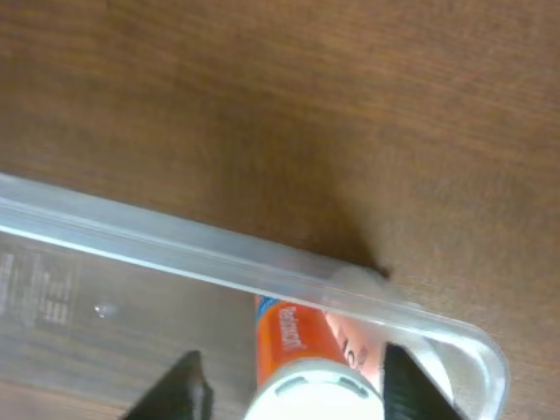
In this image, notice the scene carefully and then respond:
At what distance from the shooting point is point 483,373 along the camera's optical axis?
5.65 inches

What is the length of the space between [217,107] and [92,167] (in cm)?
7.3

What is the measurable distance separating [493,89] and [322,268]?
12.8cm

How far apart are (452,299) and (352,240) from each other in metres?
0.067

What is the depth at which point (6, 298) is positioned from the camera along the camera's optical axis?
235mm

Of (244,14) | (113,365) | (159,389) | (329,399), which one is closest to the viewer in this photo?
(159,389)

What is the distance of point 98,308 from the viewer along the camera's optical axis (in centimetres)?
23.8

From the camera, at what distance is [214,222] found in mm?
232

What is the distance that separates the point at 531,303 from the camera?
9.60 inches

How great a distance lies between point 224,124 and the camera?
22.5cm

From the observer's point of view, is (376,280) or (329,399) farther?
(376,280)

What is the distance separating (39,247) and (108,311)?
50 mm

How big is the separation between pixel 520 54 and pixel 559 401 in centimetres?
19.8

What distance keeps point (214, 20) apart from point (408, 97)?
0.346ft

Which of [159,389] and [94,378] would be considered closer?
[159,389]

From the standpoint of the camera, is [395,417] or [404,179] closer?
[395,417]

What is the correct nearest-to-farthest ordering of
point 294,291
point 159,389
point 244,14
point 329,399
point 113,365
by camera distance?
point 159,389 < point 329,399 < point 294,291 < point 244,14 < point 113,365

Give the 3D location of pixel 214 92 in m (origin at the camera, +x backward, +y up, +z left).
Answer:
(-0.223, 0.060, 0.033)

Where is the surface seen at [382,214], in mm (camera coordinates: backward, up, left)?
(-234, -3, -55)

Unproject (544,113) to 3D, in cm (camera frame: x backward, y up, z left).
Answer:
(-22.9, 5.0, -13.8)

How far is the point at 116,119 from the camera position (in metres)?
0.223

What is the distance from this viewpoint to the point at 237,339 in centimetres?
24.2

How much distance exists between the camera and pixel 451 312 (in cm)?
24.3
